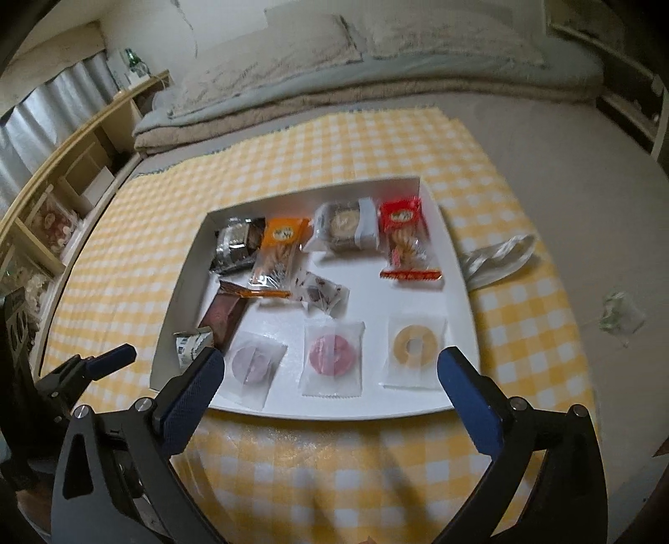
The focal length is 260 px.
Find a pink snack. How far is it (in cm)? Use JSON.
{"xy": [330, 354], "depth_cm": 25.3}
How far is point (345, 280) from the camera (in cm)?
29.8
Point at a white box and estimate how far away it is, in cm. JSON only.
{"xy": [375, 299], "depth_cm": 27.7}
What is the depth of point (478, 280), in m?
0.25
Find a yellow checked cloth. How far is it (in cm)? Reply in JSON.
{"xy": [268, 480], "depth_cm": 18.7}
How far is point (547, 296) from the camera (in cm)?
21.7
